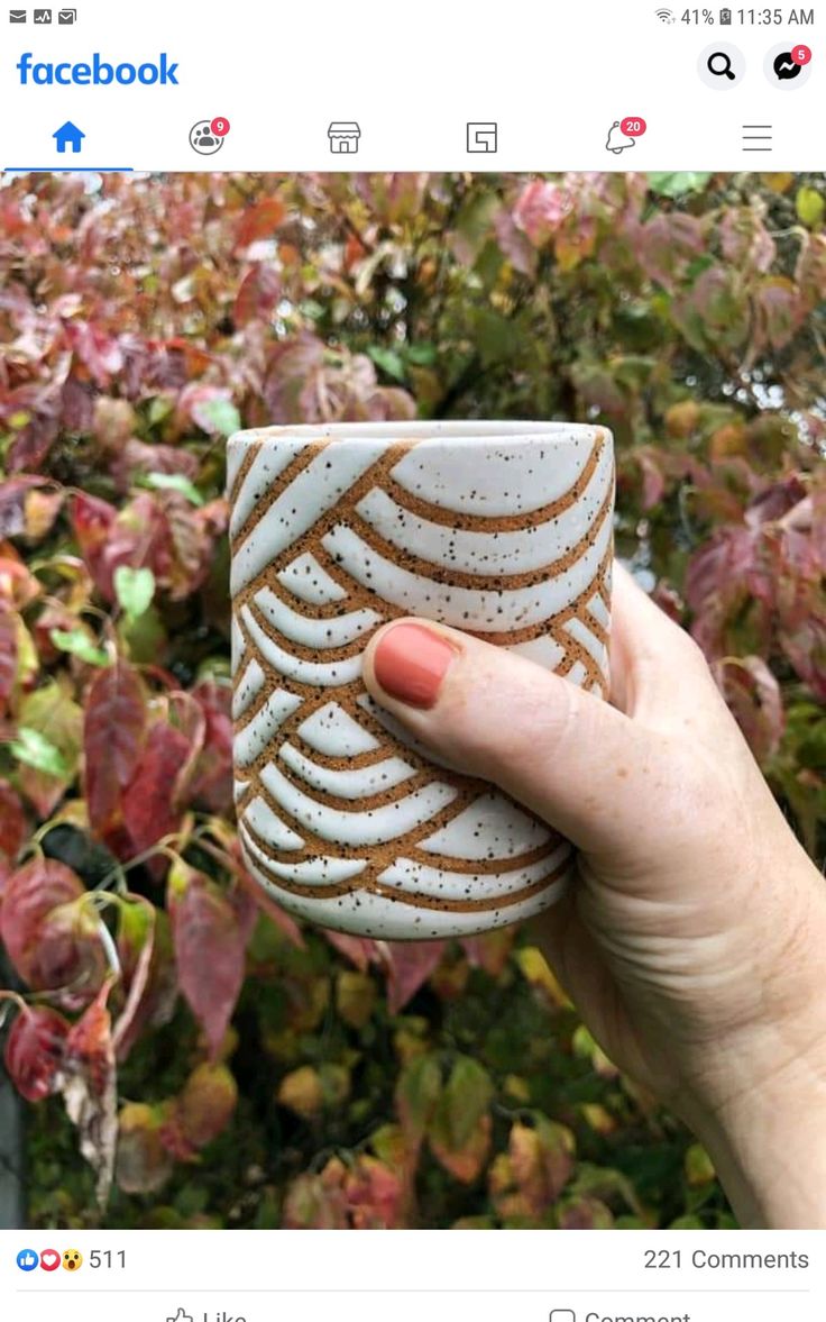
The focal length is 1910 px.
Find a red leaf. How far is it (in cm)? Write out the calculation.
Position in the image: (207, 949)
Endpoints: (185, 864), (214, 1058)
Span in pixels = sqrt((214 - 185)^2 + (1058 - 864)^2) = 196 px
True span: about 6.4 cm
Depth = focal length * true span / span in pixels = 1910 * 6.4 / 196 = 62.4 cm
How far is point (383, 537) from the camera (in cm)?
45.0
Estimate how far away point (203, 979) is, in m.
0.619
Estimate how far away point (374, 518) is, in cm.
44.9
